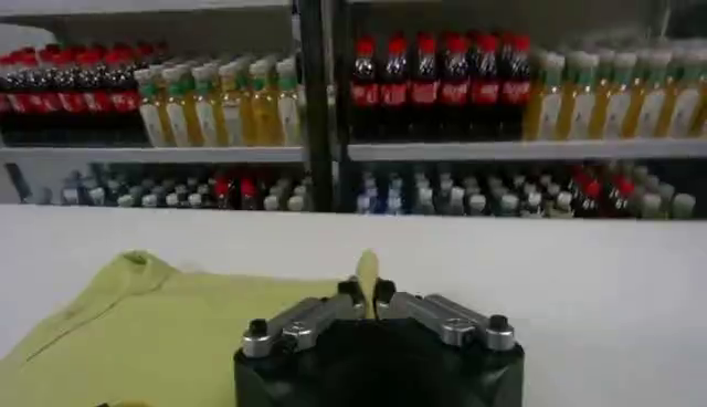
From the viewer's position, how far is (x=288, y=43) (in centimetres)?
110.1

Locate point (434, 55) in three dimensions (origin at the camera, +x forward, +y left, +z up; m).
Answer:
(0.840, -0.177, 0.356)

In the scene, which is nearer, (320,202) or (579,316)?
(579,316)

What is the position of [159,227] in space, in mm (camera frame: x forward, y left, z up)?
(405, 221, -18)

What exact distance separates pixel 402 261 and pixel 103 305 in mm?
245

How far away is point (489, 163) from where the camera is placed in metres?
1.099

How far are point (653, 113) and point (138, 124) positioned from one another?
49.48 inches

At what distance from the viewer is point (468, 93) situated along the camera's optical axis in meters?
0.855

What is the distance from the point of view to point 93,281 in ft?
0.982

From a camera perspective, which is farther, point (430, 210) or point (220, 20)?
point (220, 20)

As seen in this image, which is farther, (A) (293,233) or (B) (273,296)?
(A) (293,233)

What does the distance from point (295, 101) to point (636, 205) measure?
88.1cm

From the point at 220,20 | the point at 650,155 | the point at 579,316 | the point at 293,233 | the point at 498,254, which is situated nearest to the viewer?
the point at 579,316

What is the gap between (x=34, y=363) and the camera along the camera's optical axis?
23.6 centimetres

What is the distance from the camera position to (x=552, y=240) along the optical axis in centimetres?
35.6

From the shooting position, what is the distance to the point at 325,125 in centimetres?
80.3

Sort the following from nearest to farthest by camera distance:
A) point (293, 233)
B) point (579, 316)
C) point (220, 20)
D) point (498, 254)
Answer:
point (579, 316), point (498, 254), point (293, 233), point (220, 20)

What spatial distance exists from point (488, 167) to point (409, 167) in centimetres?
23.9

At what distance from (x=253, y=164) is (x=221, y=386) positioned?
0.967m

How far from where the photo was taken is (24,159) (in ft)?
3.148

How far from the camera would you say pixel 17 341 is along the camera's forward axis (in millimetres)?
256

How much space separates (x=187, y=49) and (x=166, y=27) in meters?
0.082

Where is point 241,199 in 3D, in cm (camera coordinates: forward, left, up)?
(101.3, 32.3, 3.1)
